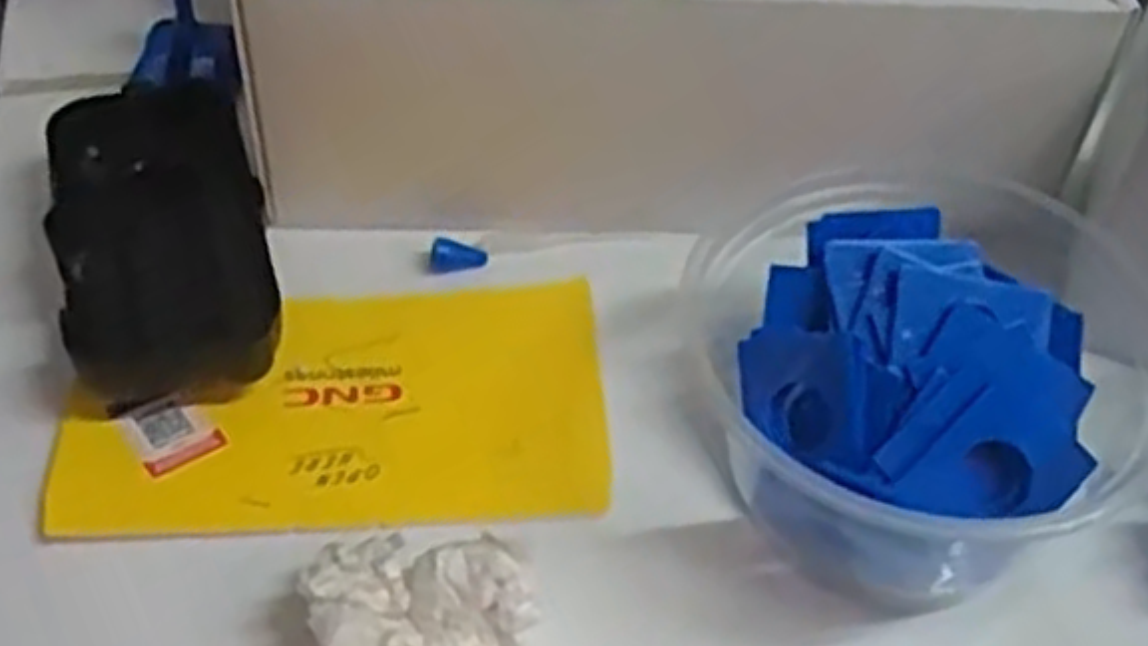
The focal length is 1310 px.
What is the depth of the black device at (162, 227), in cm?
36.2
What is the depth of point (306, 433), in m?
0.339
